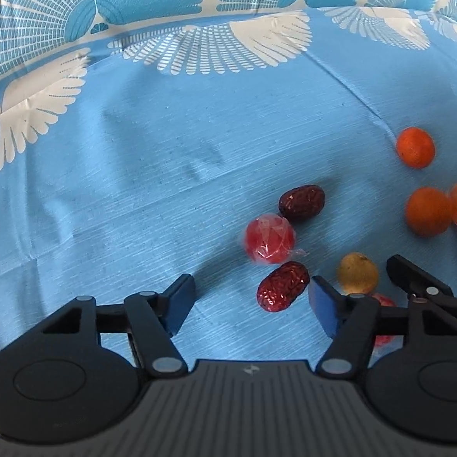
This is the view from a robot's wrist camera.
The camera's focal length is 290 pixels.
Operator: Work out which of the yellow fruit located at (x=357, y=273) and the dark date located at (x=302, y=202) is closer to the camera. Answer in a sentence.
Robot: The nearer one is the yellow fruit.
Operator: Report the point-to-point distance between the blue cloth located at (x=145, y=186) and the red date located at (x=283, y=287). Tell me briefly.
Robot: 4.6 inches
Operator: Work out how long the red date located at (x=283, y=287) is. Answer in a sentence.
Robot: That's around 1.3 inches.
Operator: How wide is the red date located at (x=283, y=287), so I know how far to open the claw? Answer in a sentence.
Robot: I'd put it at 0.8 inches.
Operator: The dark date located at (x=302, y=202): how wide? Tell me briefly.
Robot: Something like 0.9 inches.
Operator: What does the wrapped red fruit located at (x=270, y=239) measure across? Tell me briefly.
Robot: About 1.1 inches.
